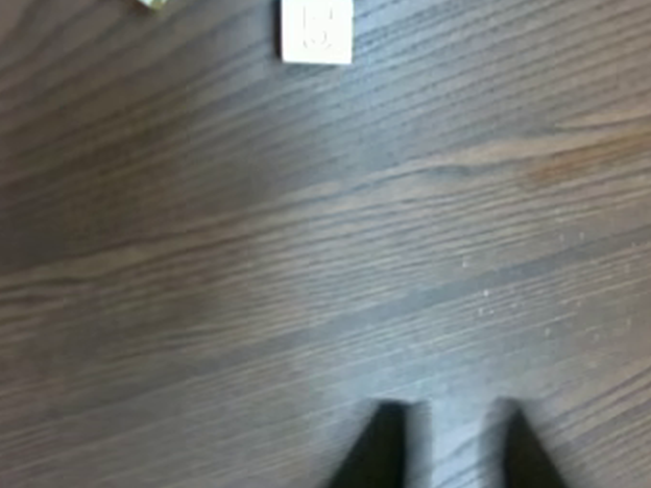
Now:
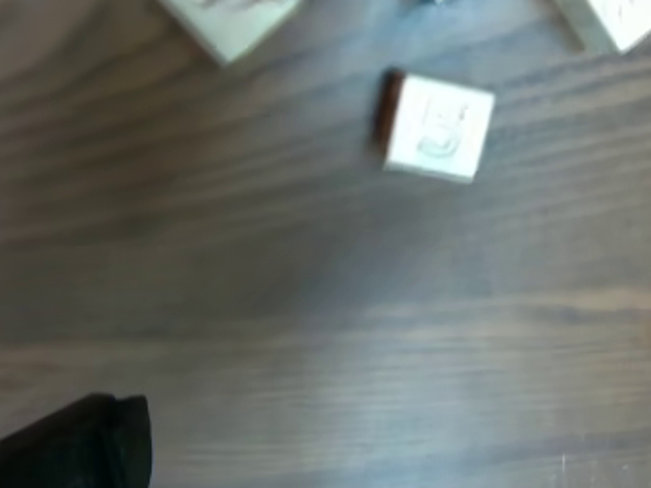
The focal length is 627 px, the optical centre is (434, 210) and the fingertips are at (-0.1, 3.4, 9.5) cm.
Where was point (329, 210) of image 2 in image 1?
[252, 116]
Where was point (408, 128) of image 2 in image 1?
[293, 33]
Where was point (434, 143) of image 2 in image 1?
[315, 40]
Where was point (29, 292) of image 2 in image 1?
[31, 224]
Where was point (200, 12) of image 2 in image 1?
out of view
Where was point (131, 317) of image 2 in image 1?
[116, 231]
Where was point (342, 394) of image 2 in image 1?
[295, 267]
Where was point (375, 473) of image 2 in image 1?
[336, 329]
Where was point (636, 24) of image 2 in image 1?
out of view
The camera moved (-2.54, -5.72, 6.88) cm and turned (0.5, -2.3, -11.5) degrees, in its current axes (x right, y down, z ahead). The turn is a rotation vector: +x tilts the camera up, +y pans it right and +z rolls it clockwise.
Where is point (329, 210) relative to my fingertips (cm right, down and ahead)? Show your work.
Match in image 1: (252, 116)
Lens distortion: small
Corrected for the turn = (252, 116) rotated by (-0.5, 2.3, 11.5) degrees = (301, 91)
Parallax in y = 91 - 210 = -119 px
Pixels from centre = 91 - 210 = -119 px
Depth = (focal length * move down - pixels from centre * move ahead) / parallax = (627 * (-5.72) - (-119) * 6.88) / (-119) = (-3586.44 - (-818.72)) / (-119) = -2767.72 / (-119) = 23.3 cm
Right of the camera = (x - centre x) * depth / focal length = (329 - 434) * 23.3 / 627 = -3.9 cm
Down from the camera = (y - centre y) * depth / focal length = (210 - 210) * 23.3 / 627 = 0.0 cm
From the fingertips = (right, down, depth) - fingertips = (-3.9, 0.0, 23.3) - (-0.1, 3.4, 9.5) = (-3.8, -3.4, 13.8) cm
Between the fingers? no
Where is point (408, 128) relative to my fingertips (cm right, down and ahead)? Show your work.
Match in image 1: (293, 33)
Lens distortion: small
Corrected for the turn = (293, 33) rotated by (-0.5, 2.3, 11.5) degrees = (356, 18)
Parallax in y = 18 - 128 = -110 px
Pixels from centre = 18 - 210 = -192 px
Depth = (focal length * move down - pixels from centre * move ahead) / parallax = (627 * (-5.72) - (-192) * 6.88) / (-110) = (-3586.44 - (-1320.96)) / (-110) = -2265.48 / (-110) = 20.6 cm
Right of the camera = (x - centre x) * depth / focal length = (408 - 434) * 20.6 / 627 = -0.9 cm
Down from the camera = (y - centre y) * depth / focal length = (128 - 210) * 20.6 / 627 = -2.7 cm
From the fingertips = (right, down, depth) - fingertips = (-0.9, -2.7, 20.6) - (-0.1, 3.4, 9.5) = (-0.8, -6.1, 11.1) cm
Between the fingers? no
